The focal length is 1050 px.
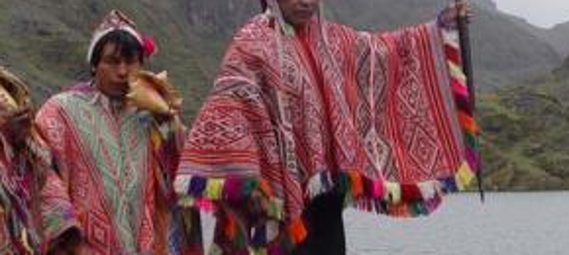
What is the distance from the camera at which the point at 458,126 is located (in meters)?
6.97

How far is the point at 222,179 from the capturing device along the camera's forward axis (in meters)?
6.06

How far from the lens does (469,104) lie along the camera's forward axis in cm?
696

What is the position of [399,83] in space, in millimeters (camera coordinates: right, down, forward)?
(770, -297, 7023)

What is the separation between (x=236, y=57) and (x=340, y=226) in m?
1.26

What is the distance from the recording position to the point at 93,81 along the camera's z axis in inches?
258

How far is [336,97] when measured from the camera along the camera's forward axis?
649 cm

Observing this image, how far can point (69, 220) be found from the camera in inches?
240

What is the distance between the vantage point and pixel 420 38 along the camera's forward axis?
7053 mm

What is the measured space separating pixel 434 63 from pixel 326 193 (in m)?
1.32

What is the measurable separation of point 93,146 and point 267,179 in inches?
41.8

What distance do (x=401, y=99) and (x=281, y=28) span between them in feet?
3.36

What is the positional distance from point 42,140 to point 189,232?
102 centimetres

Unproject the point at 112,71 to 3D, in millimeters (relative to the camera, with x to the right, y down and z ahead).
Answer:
(-1024, -332, 6435)

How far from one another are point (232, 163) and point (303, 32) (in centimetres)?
104

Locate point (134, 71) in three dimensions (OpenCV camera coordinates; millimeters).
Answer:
(-896, -332, 6433)

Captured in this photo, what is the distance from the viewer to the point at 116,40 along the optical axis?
642cm

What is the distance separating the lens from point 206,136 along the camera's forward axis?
20.2 ft
